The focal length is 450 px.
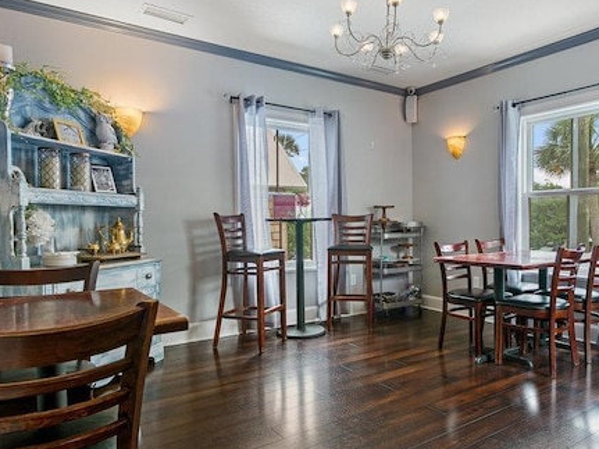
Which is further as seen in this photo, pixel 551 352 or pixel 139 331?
pixel 551 352

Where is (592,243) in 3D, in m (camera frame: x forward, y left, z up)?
(3.75, -2.59, -0.17)

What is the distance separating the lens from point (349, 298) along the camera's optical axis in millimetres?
4426

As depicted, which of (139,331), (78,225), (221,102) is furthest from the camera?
(221,102)

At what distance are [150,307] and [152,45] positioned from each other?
3503 millimetres

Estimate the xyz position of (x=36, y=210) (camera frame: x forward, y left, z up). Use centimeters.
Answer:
(296, 161, 9)

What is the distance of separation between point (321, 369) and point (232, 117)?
244cm

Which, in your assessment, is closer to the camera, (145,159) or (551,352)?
(551,352)

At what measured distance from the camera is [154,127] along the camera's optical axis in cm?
399

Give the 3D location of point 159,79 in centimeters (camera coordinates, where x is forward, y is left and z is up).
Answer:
(401, 119, 125)

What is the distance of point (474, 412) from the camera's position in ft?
7.89

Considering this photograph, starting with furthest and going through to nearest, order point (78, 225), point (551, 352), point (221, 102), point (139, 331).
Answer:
point (221, 102)
point (78, 225)
point (551, 352)
point (139, 331)

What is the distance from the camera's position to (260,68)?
4482 millimetres

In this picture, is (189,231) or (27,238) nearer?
(27,238)

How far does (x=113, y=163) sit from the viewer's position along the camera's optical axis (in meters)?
3.68

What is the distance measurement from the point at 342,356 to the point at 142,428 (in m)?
1.58

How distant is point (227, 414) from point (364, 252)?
219 centimetres

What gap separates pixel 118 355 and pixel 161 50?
2.53 m

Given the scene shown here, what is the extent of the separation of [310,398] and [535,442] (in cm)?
124

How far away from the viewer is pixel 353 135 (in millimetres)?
5074

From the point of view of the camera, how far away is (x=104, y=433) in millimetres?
1098

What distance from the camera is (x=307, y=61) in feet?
15.1

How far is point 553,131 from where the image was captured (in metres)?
4.08
